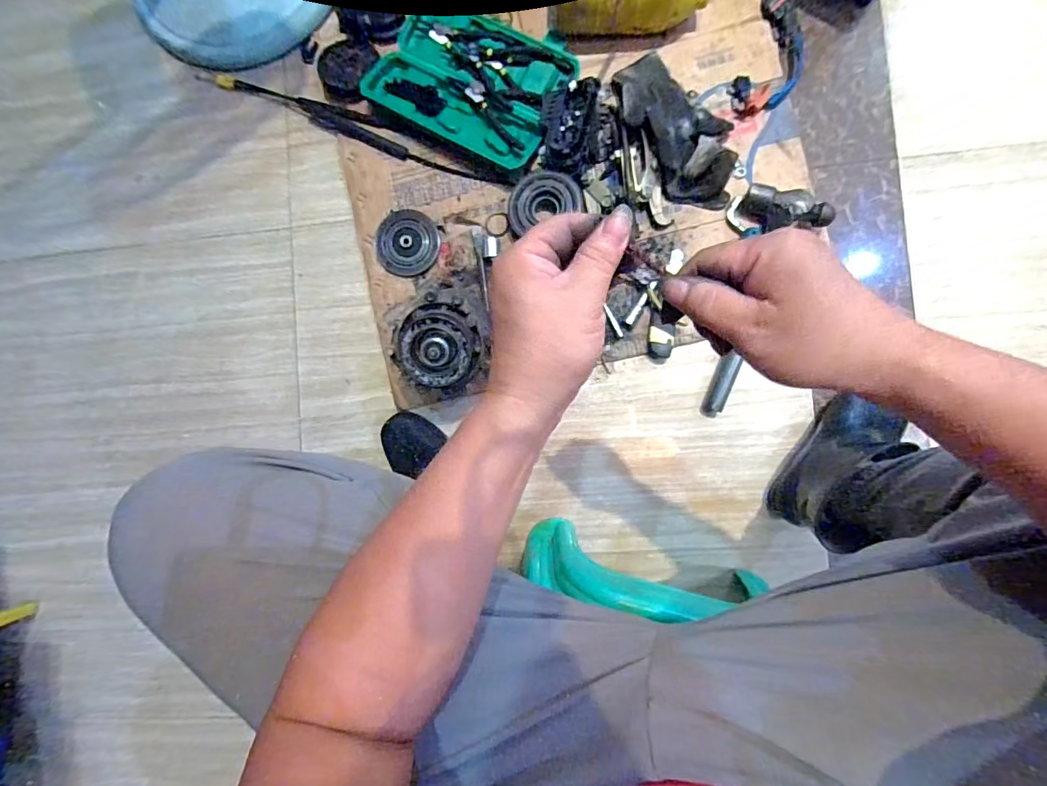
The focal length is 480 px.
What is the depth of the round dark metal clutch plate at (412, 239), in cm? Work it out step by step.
Edge pixels: (407, 209), (407, 278)
Actual size ≈ 11.1 cm
Apparent size = 278 - 209 = 69 px
Depth = focal length × actual size / apparent size = 480 × 11.1 / 69 = 77.2 cm
